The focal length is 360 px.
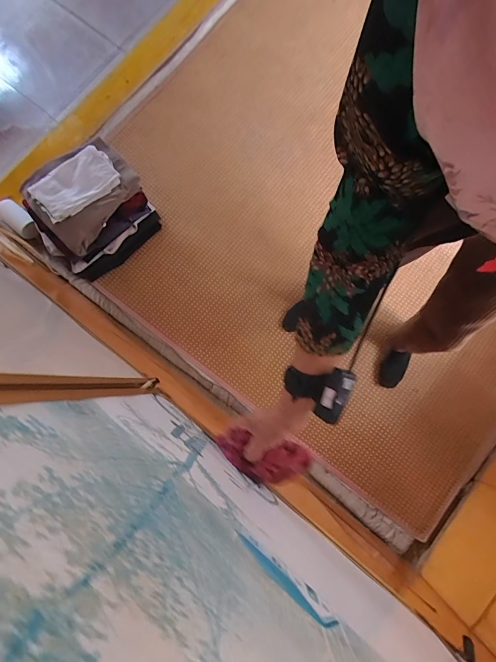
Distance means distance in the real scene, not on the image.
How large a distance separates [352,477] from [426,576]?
0.328 m

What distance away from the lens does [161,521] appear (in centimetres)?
24.8

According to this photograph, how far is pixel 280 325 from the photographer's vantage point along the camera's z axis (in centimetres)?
128.2

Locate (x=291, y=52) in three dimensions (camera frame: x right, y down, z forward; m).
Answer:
(0.175, -1.112, 1.439)

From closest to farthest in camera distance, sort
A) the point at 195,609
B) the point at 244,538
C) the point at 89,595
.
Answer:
the point at 89,595
the point at 195,609
the point at 244,538

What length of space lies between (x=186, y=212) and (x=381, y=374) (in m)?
0.924

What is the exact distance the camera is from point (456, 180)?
0.742 ft

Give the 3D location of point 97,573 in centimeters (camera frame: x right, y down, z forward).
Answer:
(-6.9, 11.1, 16.5)

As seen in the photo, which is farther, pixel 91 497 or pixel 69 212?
pixel 69 212

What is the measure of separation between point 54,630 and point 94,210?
1.177 metres

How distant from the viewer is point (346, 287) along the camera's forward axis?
41.4 centimetres

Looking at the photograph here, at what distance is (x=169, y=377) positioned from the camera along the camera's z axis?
1208 mm

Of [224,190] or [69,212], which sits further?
[224,190]

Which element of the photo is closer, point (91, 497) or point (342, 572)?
point (91, 497)

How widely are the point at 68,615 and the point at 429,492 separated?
1.324 m

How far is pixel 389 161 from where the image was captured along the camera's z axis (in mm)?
263

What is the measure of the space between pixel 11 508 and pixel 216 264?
1.227 metres

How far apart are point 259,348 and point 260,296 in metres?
0.194

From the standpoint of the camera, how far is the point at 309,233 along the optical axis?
1.325 meters

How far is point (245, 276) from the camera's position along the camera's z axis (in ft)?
4.359

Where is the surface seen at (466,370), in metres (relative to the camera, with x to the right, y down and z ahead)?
(0.760, 0.136, 1.253)

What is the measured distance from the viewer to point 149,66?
1.403 metres

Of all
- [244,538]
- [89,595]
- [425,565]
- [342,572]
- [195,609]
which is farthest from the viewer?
[425,565]
